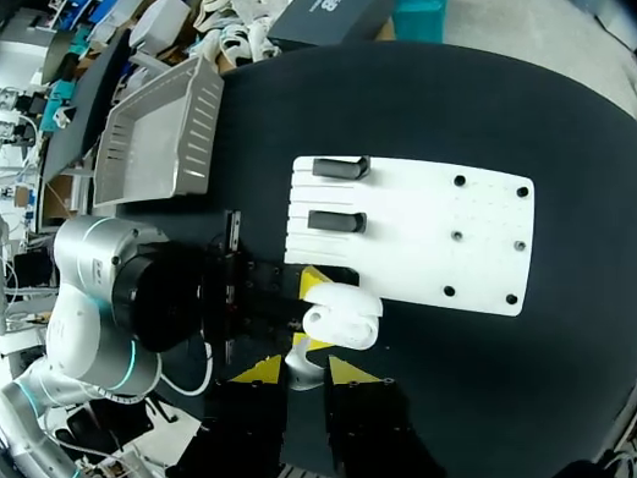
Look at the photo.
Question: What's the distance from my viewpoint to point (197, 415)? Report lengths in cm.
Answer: 40.9 cm

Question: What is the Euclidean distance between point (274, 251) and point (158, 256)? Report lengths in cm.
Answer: 19.2 cm

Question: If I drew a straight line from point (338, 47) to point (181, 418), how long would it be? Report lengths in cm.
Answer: 236.0 cm

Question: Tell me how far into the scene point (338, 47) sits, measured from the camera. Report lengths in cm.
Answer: 30.7 cm

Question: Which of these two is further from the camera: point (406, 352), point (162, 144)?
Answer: point (162, 144)

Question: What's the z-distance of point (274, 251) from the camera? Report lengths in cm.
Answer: 33.8 cm

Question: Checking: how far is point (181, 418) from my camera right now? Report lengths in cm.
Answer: 147.6 cm

